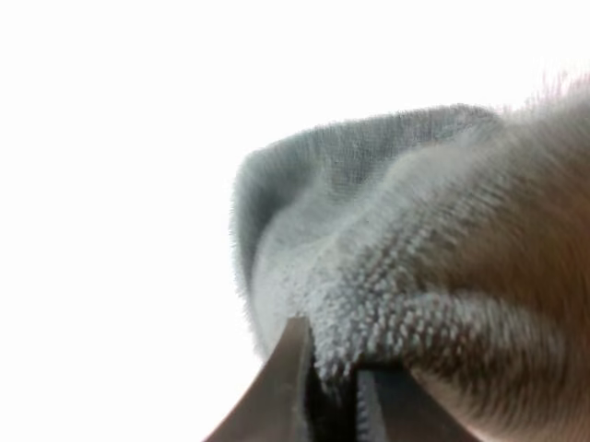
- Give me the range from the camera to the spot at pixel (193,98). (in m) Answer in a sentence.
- Along the camera's viewing axis, the spot at pixel (193,98) is 0.340 m out.
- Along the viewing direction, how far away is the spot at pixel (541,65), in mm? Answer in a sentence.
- The estimated depth of the spot at pixel (541,65) from the camera is 280 mm.
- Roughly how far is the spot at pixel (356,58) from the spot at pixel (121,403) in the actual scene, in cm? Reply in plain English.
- Straight-line distance, the spot at pixel (356,58) to the spot at pixel (121,403): 22.8 cm.
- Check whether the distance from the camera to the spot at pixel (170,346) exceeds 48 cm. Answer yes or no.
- No.
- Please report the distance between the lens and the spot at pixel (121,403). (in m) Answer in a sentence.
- The depth of the spot at pixel (121,403) is 0.303 m.
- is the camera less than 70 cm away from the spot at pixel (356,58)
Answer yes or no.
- Yes.
